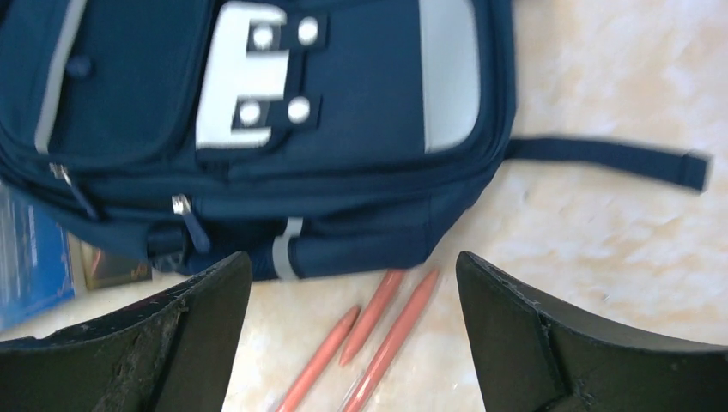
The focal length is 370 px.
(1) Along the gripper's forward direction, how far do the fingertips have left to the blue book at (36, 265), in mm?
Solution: About 95 millimetres.
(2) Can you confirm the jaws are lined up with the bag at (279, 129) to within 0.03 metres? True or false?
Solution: False.
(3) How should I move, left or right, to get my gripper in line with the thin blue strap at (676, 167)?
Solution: Right.
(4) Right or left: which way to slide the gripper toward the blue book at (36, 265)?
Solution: Left.
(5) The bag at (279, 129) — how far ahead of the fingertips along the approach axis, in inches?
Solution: About 4.3 inches.
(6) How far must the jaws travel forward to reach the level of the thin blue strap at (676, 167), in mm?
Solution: About 97 millimetres.
